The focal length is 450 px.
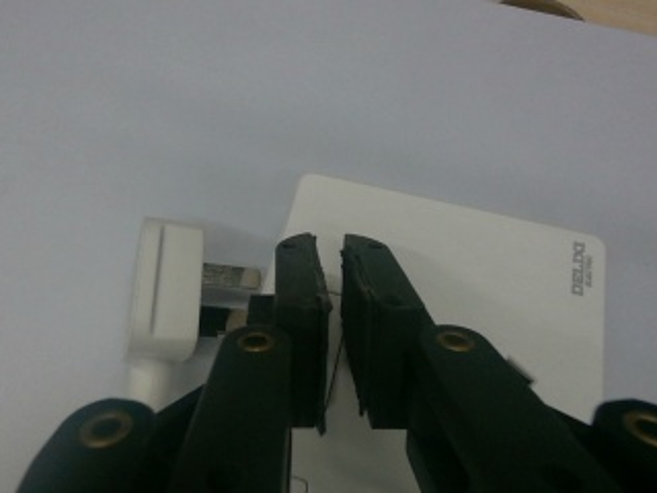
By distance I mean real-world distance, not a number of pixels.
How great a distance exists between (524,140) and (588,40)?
5.6 cm

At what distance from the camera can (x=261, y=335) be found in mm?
69

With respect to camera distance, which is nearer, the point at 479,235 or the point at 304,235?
the point at 304,235

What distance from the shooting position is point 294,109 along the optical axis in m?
0.164

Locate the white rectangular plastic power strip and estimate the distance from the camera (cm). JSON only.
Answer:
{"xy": [471, 298], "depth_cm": 11.6}

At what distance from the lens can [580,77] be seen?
6.85 inches

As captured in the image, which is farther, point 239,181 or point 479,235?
point 239,181

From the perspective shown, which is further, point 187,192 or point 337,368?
point 187,192

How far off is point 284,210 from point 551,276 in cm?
8.0

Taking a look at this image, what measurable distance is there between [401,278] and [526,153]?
10.4cm

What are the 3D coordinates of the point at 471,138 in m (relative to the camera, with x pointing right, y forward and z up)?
(0.050, 0.162, 0.038)

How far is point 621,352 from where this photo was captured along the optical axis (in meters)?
0.137

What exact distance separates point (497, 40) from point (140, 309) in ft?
0.542

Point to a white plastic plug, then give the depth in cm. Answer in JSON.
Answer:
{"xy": [163, 294], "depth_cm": 10.4}

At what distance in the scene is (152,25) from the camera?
0.581 ft

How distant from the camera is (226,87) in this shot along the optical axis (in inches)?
6.56

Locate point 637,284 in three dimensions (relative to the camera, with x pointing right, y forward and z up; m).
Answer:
(0.094, 0.145, -0.012)

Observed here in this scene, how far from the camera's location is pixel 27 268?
0.137 metres

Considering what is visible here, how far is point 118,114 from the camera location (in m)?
0.160
